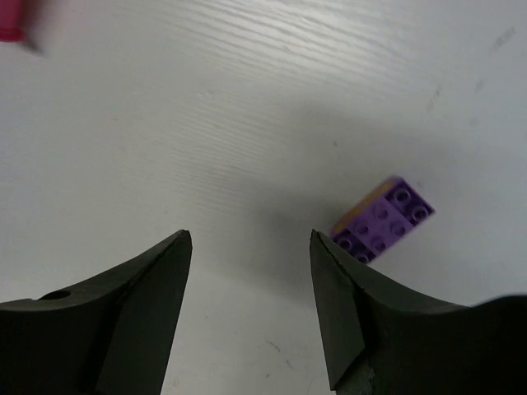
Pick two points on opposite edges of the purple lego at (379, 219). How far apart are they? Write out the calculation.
Real size ≈ 3.3 cm
Edges: (363, 200), (396, 240)
Size in pixels = √((396 - 363)² + (240 - 200)²) = 52 px
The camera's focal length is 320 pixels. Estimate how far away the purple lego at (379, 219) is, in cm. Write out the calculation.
Distance from the camera = focal length · real size / size in pixels = 320 · 3.3 / 52 = 20.3 cm
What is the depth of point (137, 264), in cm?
10.1
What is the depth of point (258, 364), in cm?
29.4
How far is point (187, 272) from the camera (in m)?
0.147
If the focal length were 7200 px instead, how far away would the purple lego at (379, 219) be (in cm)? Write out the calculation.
Distance from the camera = focal length · real size / size in pixels = 7200 · 3.3 / 52 = 456.9 cm
